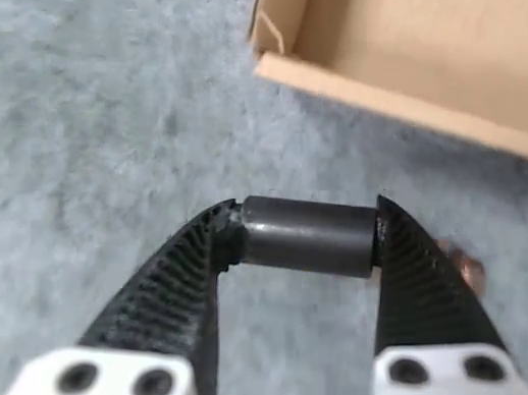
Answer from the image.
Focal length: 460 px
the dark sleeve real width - 0.7 inches.
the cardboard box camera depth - 5.6 inches.
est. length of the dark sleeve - 1.2 inches.
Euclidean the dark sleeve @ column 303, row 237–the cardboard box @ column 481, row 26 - 3.3 inches.
